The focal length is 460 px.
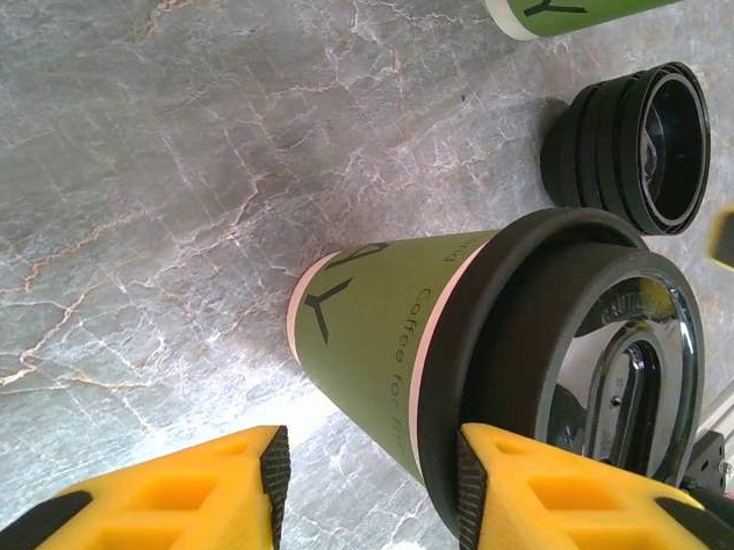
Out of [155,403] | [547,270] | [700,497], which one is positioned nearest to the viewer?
[547,270]

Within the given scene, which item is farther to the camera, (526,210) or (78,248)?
(526,210)

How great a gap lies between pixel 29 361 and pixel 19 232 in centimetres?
4.0

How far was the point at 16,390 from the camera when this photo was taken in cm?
13.8

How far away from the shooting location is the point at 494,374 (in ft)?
0.298

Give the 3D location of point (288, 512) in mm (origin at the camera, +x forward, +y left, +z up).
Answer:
(194, 34, -102)

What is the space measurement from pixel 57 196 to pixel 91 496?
112 mm

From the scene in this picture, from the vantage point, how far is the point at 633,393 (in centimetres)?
12.0

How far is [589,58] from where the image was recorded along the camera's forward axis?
290 millimetres

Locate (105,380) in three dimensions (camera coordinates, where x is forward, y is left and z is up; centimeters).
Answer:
(15.1, 8.8, -3.5)

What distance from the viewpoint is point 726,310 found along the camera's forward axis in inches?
17.74

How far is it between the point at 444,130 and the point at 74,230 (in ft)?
0.543

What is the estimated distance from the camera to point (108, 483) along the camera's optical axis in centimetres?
6.6

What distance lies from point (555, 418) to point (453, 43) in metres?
0.194

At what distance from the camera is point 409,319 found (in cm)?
10.3

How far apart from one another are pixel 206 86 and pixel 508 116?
0.536ft

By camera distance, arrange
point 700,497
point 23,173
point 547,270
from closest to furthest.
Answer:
point 547,270
point 23,173
point 700,497

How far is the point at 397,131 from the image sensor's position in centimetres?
21.1

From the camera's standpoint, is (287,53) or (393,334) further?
(287,53)

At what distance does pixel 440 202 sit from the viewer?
22.9 cm

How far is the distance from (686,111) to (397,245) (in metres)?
0.222

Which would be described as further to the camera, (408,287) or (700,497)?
(700,497)

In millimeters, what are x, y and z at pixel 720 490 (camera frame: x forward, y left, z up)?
(459, -356, -217)
